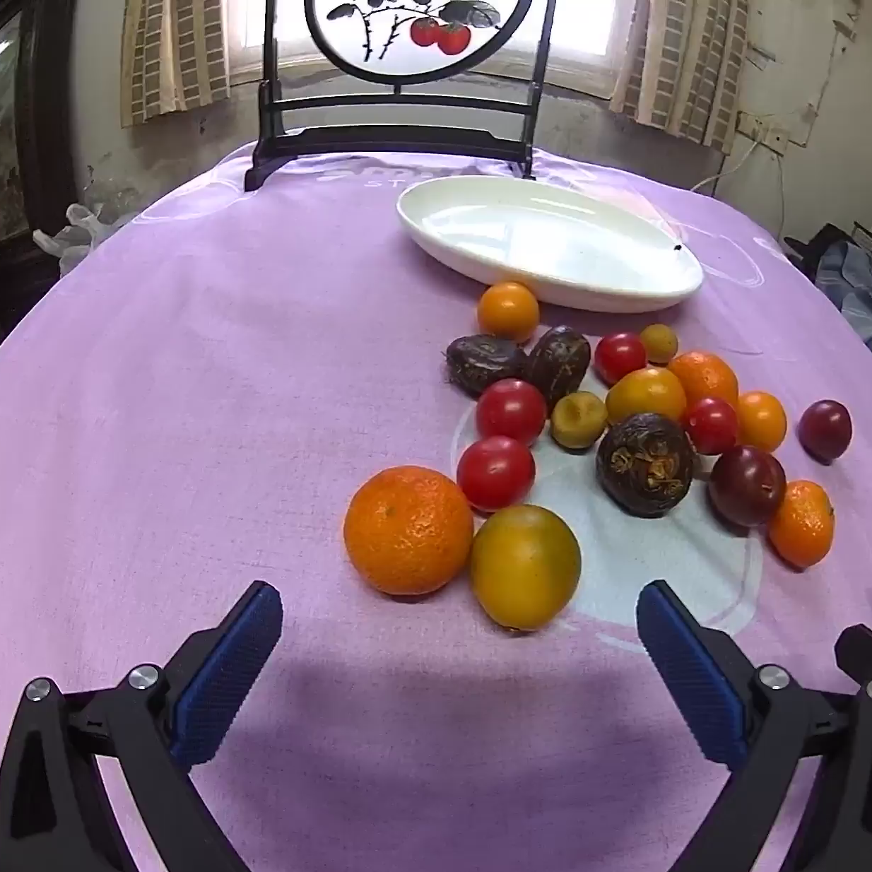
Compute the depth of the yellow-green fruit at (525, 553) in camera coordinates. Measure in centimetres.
13.1 centimetres
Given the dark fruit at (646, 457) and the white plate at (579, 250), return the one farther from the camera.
The white plate
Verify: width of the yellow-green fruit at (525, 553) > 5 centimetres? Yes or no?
No
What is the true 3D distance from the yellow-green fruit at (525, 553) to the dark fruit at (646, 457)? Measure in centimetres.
7.5 centimetres
